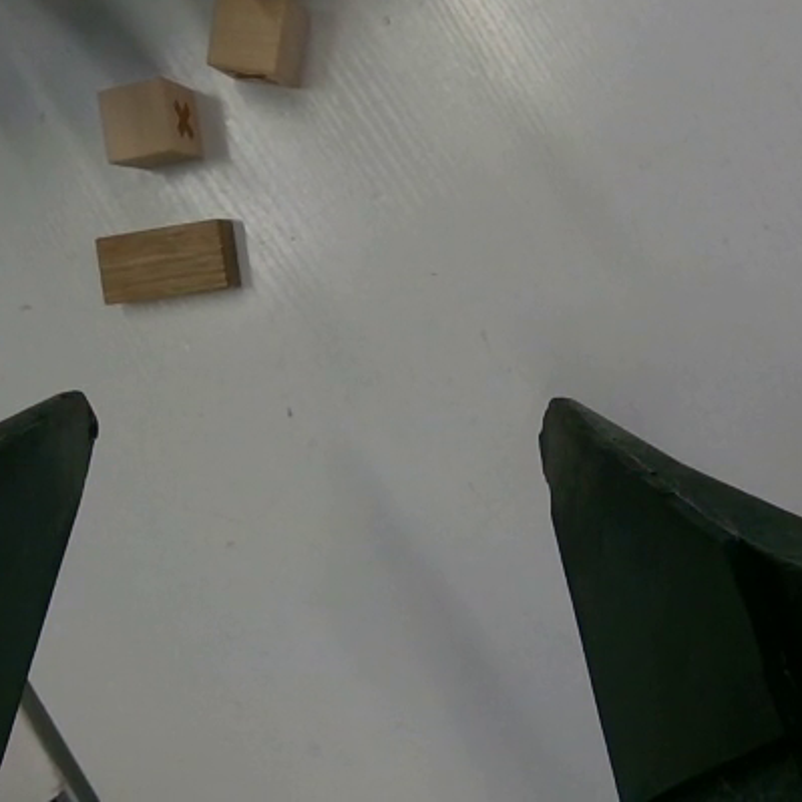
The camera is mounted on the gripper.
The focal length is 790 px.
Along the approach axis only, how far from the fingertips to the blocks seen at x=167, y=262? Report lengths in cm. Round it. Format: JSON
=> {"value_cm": 15}
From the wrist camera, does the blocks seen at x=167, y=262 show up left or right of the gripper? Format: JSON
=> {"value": "left"}
